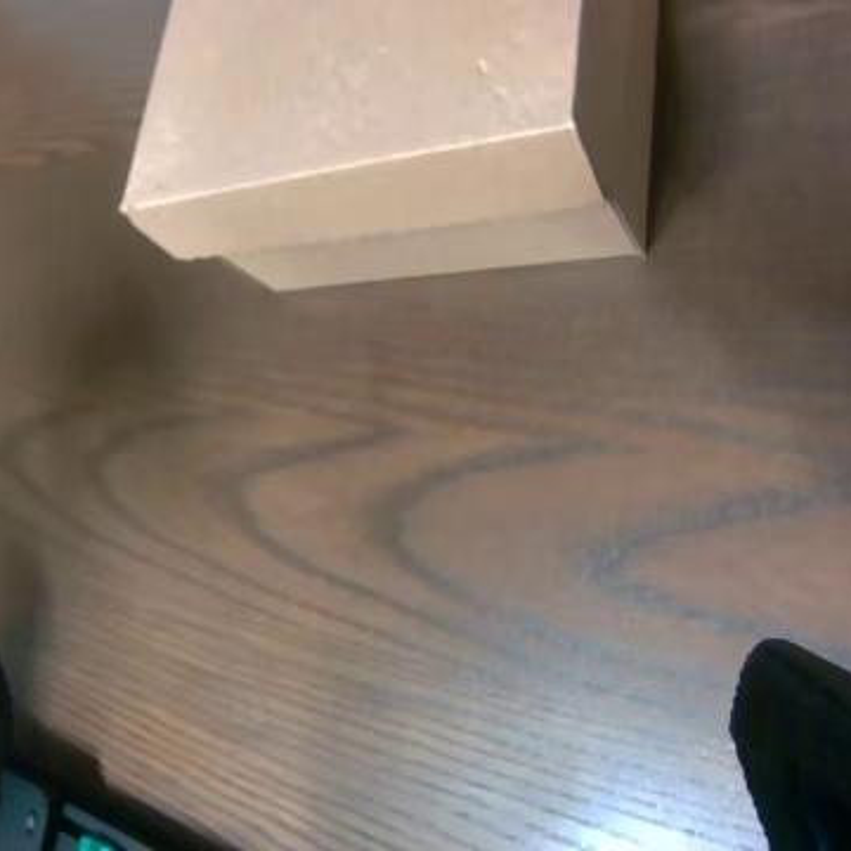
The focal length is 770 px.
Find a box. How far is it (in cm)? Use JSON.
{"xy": [386, 138], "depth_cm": 25.6}
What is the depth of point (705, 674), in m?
0.263
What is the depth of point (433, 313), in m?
0.354
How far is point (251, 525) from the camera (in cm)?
38.2
